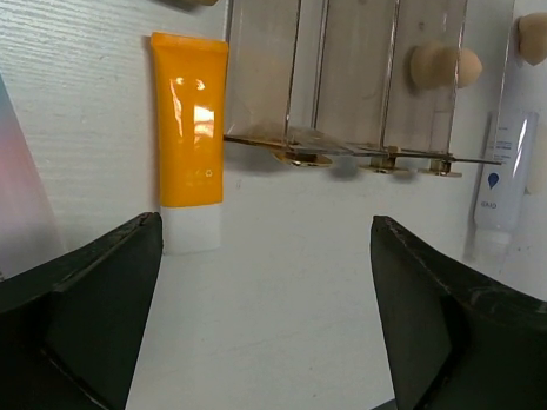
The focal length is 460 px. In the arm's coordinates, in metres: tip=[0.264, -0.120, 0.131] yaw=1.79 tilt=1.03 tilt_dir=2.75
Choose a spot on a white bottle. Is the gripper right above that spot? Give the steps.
White bottle: pixel (502, 183)
Going straight down, the gripper lands at: (112, 188)
Error right in the picture ≈ 0.394 m
Error up in the picture ≈ -0.027 m
Picture right, in the arm's axes = (cos(yaw), sin(yaw)) = (cos(1.79), sin(1.79)) = (-0.217, 0.976)
Picture up, in the arm's axes = (-sin(yaw), cos(yaw)) = (-0.976, -0.217)
Move = error right × picture right + error up × picture up = 0.394 × (-0.217, 0.976) + (-0.027) × (-0.976, -0.217) = (-0.059, 0.390) m
Goal = tip + move = (0.264, -0.120) + (-0.059, 0.390) = (0.205, 0.270) m
Distance to move = √((-0.059)² + 0.390²) = 0.394 m
Lined up (within 0.02 m)? 0.394 ≥ 0.02, so no
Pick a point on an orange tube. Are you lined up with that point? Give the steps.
Orange tube: pixel (191, 65)
Going straight down, the gripper lands at: (112, 188)
Error right in the picture ≈ 0.039 m
Error up in the picture ≈ 0.063 m
Picture right, in the arm's axes = (cos(yaw), sin(yaw)) = (cos(1.79), sin(1.79)) = (-0.217, 0.976)
Picture up, in the arm's axes = (-sin(yaw), cos(yaw)) = (-0.976, -0.217)
Move = error right × picture right + error up × picture up = 0.039 × (-0.217, 0.976) + 0.063 × (-0.976, -0.217) = (-0.070, 0.024) m
Goal = tip + move = (0.264, -0.120) + (-0.070, 0.024) = (0.194, -0.096) m
Distance to move = √((-0.070)² + 0.024²) = 0.074 m
Lined up (within 0.02 m)? 0.074 ≥ 0.02, so no
